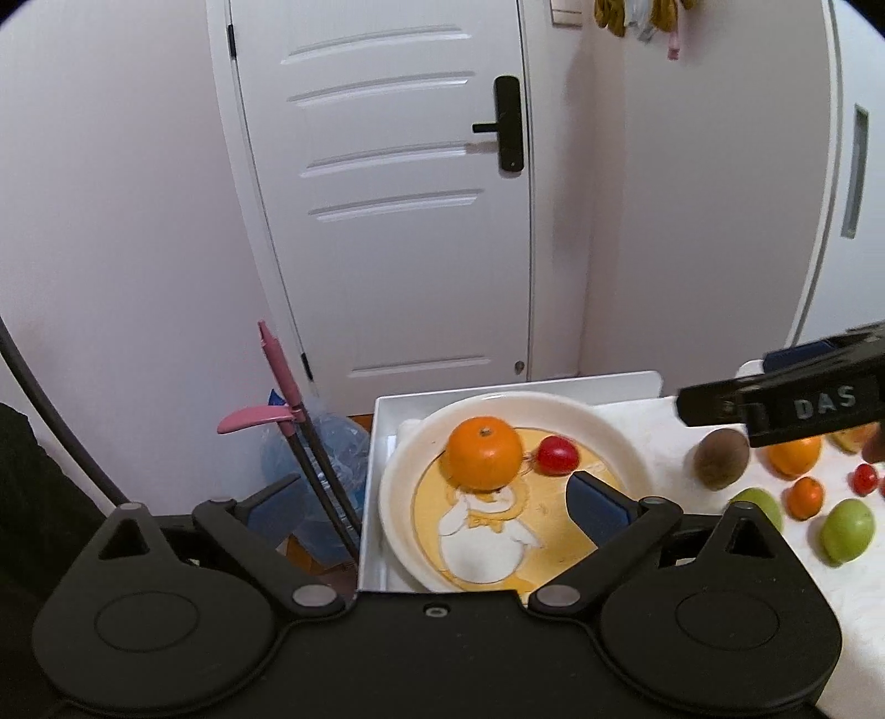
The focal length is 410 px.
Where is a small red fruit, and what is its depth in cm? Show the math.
Position in the image: (557, 454)
Endpoints: (557, 435), (557, 476)
Apparent size = 476 - 435 = 41 px
True size ≈ 3.2 cm
Distance = focal length * true size / apparent size = 410 * 3.2 / 41 = 32.0 cm
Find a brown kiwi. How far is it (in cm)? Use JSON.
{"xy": [720, 457], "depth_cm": 27.5}
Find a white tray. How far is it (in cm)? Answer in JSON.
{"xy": [371, 498], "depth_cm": 27.6}
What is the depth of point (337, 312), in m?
1.271
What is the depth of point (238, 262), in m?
1.018
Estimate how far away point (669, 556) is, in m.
0.085
